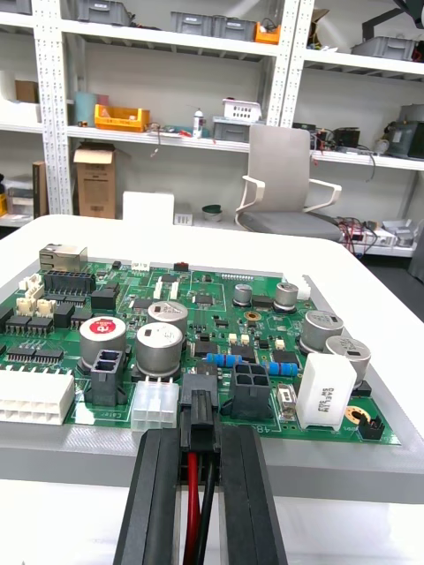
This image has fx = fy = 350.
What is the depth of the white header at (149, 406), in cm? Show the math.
Real size ≈ 1.5 cm
Edge pixels: (132, 405), (176, 409)
Apparent size = √((176 − 132)² + (409 − 405)²) = 44 px
Depth = focal length × real size ÷ apparent size = 350 × 1.5 ÷ 44 = 11.9 cm
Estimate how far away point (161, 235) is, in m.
0.767
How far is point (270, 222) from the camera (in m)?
1.912
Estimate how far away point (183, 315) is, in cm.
15.9
